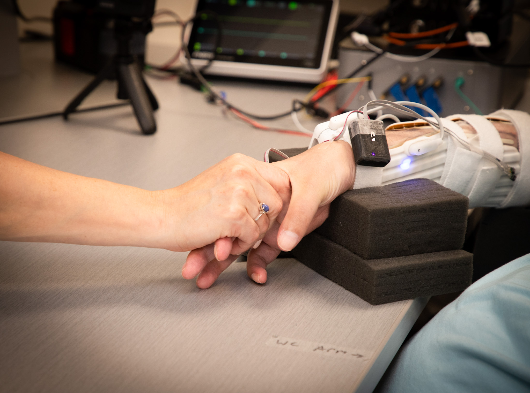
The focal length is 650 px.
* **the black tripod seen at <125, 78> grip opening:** 0.12 meters
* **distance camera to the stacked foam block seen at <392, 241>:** 0.62 meters
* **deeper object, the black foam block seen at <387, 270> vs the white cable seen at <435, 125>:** the white cable
